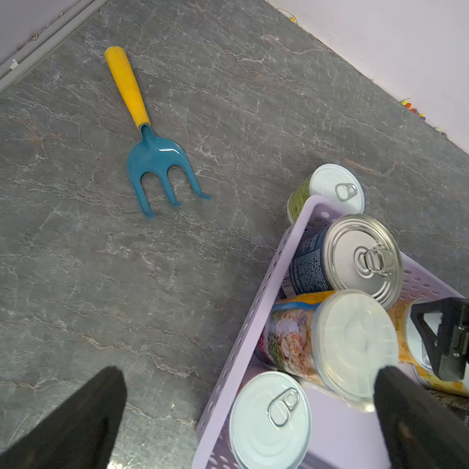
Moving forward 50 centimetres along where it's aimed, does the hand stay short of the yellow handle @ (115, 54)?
No.
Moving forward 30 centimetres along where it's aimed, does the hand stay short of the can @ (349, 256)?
No.
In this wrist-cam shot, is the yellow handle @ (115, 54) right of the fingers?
No.
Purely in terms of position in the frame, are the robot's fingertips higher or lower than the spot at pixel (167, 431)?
Higher.
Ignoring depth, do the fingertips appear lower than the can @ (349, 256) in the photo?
Yes.
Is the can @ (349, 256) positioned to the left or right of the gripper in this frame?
Right.
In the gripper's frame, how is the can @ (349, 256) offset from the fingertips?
Right by 9.2 centimetres, down by 3.5 centimetres, forward by 13.5 centimetres.
